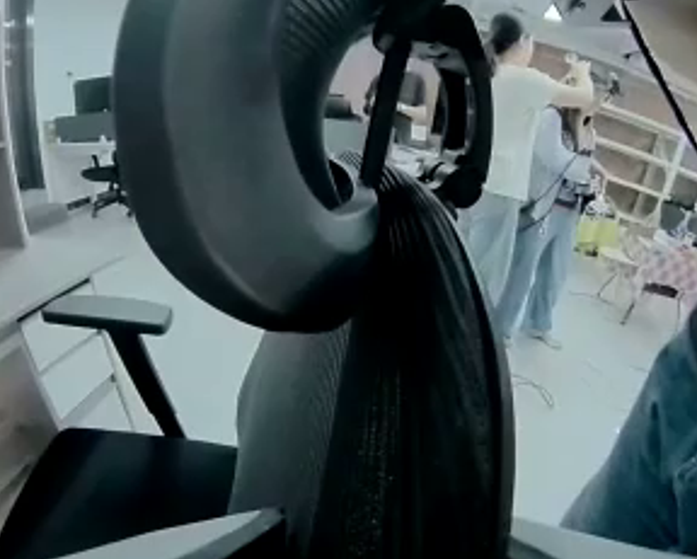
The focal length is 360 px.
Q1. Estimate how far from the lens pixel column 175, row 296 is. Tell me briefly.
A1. That's 214 cm.

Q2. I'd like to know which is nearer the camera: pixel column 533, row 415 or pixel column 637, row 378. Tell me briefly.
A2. pixel column 533, row 415

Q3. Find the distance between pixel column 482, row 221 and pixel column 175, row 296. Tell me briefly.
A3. They're about 180 cm apart.

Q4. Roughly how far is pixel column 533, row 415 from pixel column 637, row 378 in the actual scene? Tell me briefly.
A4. Around 102 cm, point to point.

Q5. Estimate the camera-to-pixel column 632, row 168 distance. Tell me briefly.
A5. Looks like 417 cm.

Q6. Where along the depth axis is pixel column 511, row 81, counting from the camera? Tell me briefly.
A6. The camera is 141 cm from pixel column 511, row 81.

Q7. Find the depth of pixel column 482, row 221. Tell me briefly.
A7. Roughly 166 cm.

